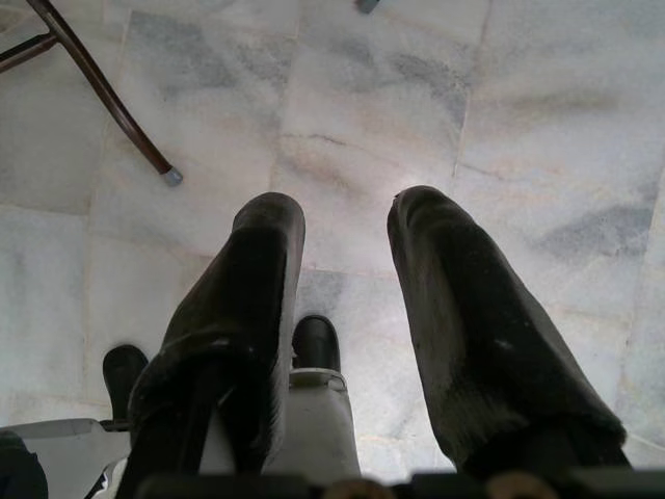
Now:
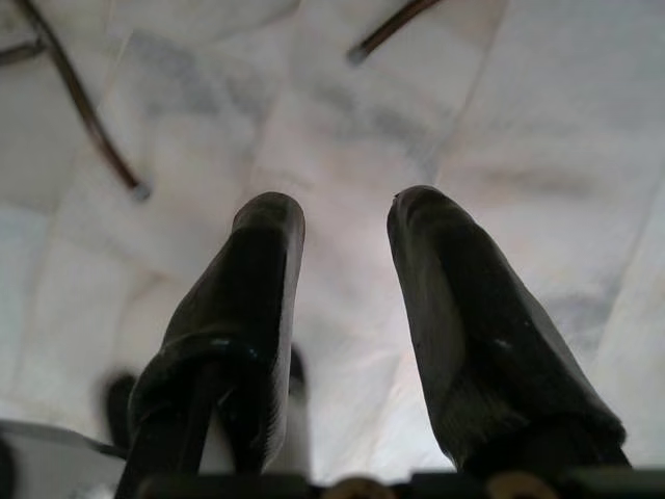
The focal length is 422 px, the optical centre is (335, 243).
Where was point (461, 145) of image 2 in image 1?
[484, 77]
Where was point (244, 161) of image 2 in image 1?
[271, 128]
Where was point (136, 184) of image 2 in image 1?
[168, 169]
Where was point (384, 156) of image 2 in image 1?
[410, 100]
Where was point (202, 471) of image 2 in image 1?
on the gripper
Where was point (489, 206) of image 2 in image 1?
[520, 133]
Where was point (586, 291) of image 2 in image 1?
[625, 201]
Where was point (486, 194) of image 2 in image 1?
[516, 123]
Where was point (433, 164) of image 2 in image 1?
[460, 101]
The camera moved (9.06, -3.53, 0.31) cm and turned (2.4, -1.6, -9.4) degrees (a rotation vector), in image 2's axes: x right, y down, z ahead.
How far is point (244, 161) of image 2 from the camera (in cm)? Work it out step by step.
In image 1: (271, 128)
Lens distortion: small
Corrected for the turn = (271, 128) rotated by (-2.4, 1.6, 9.4) degrees = (301, 139)
Disparity in x = 301 − 244 = 57 px
Pixels from centre = 301 − 335 = -34 px
Depth = (focal length × move right − pixels from centre × move ahead) / disparity = (422 × 9.06 − (-34) × 0.31) / 57 = (3823.32 − (-10.54)) / 57 = 3833.86 / 57 = 67.3 cm
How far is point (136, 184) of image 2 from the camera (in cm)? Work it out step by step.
In image 1: (168, 169)
Lens distortion: small
Corrected for the turn = (168, 169) rotated by (-2.4, 1.6, 9.4) degrees = (195, 163)
Disparity in x = 195 − 136 = 59 px
Pixels from centre = 195 − 335 = -140 px
Depth = (focal length × move right − pixels from centre × move ahead) / disparity = (422 × 9.06 − (-140) × 0.31) / 59 = (3823.32 − (-43.4)) / 59 = 3866.72 / 59 = 65.5 cm
